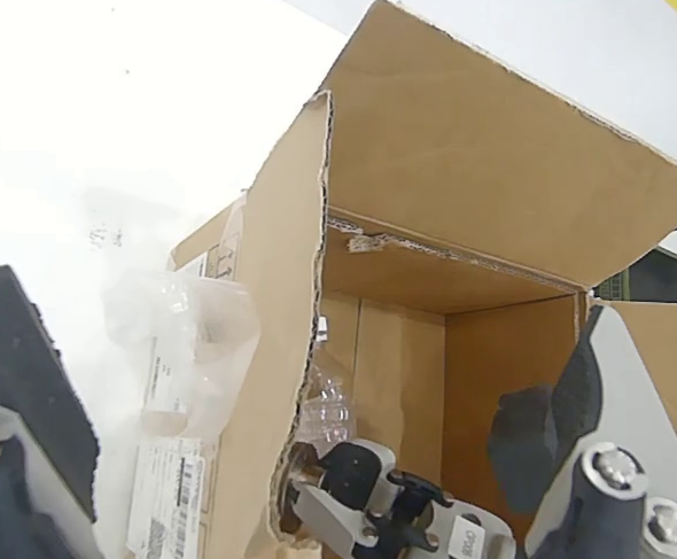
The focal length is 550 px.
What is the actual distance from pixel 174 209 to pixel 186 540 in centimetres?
26.9

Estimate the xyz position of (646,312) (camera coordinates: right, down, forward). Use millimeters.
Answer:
(248, 27, 447)

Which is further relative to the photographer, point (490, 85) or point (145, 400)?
point (145, 400)

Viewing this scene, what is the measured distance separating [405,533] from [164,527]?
0.428 ft

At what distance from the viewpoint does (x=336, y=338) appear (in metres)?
0.51

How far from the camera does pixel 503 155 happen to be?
309mm

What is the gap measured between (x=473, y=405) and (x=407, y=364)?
0.07 metres

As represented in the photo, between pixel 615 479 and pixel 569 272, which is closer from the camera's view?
pixel 615 479

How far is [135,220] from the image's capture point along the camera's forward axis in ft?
1.38

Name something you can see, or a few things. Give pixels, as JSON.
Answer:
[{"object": "clear plastic bag", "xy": [184, 410]}]

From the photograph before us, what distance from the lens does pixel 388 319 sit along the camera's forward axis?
1.771ft

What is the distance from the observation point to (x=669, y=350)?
0.44 meters

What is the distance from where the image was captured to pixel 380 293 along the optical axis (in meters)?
0.50

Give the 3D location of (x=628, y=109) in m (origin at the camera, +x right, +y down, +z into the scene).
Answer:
(1.139, -0.668, 2.181)

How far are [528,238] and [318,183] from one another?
0.824ft

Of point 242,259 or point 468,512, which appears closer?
point 242,259

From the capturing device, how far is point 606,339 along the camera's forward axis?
0.11 meters

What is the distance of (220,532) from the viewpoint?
0.687 feet
